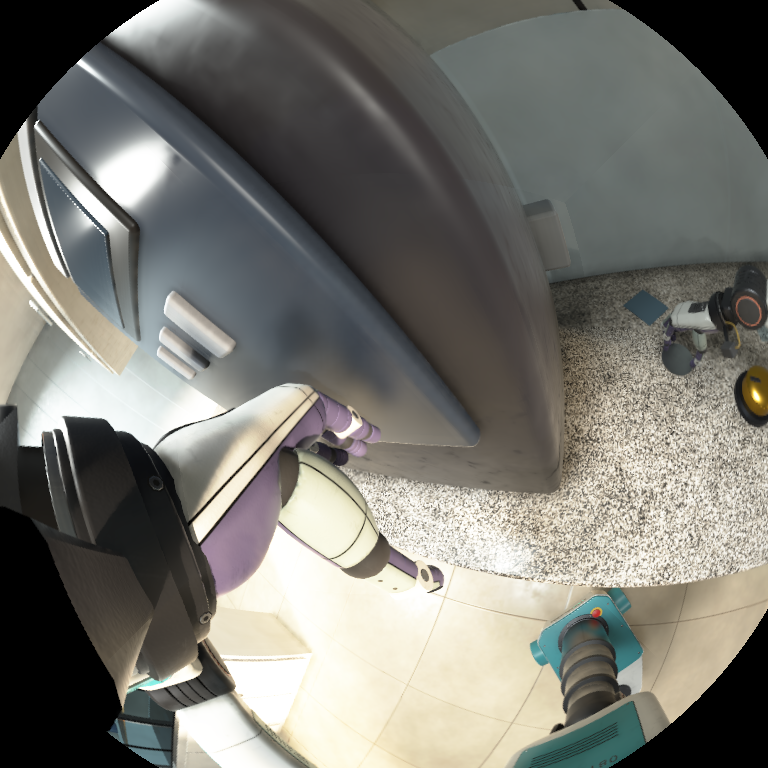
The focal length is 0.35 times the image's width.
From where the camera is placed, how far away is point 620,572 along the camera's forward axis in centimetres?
21.6

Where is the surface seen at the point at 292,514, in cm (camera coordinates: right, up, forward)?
(-2.8, -3.9, 7.1)

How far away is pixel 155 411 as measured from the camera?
78.85 inches

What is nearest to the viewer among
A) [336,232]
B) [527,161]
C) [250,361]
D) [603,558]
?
[336,232]

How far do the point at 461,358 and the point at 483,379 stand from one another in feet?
0.077

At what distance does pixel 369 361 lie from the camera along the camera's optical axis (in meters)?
0.150

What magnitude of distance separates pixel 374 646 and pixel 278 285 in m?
1.779

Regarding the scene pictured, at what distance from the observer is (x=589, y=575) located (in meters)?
0.248

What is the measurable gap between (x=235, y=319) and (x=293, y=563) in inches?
87.10

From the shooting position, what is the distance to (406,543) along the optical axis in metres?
0.476

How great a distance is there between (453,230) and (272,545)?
2596 millimetres

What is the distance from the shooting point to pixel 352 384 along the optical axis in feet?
0.600

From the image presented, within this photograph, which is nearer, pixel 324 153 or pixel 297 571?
pixel 324 153

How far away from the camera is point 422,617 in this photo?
101.2 cm

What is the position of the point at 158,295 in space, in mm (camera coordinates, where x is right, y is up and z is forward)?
(-187, 73, 158)

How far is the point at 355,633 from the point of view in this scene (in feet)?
3.645

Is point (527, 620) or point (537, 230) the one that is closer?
point (537, 230)

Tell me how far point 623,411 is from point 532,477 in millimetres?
254

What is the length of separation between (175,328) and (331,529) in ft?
0.822

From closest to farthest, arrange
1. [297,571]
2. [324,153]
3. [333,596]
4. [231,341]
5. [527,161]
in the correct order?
[324,153] < [231,341] < [527,161] < [333,596] < [297,571]

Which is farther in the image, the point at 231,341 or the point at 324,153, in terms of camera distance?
the point at 231,341

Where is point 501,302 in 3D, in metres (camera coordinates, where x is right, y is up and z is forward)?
(0.055, 0.038, 0.113)

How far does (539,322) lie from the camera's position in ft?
0.590
